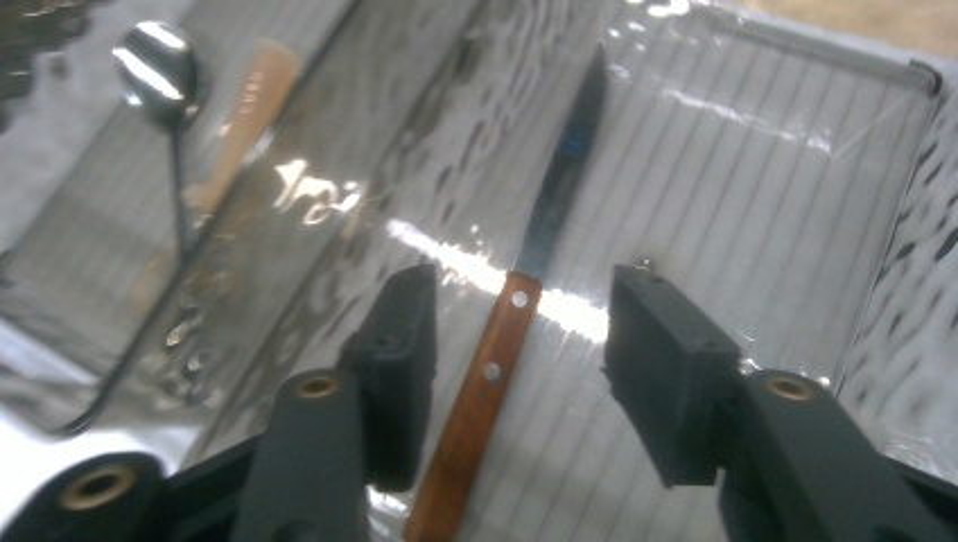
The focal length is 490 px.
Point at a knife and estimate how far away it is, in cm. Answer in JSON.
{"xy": [437, 513], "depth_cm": 16.9}
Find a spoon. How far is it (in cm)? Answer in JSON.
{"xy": [154, 50], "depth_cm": 21.9}
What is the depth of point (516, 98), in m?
0.198
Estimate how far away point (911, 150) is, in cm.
19.1
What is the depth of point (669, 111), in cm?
20.7
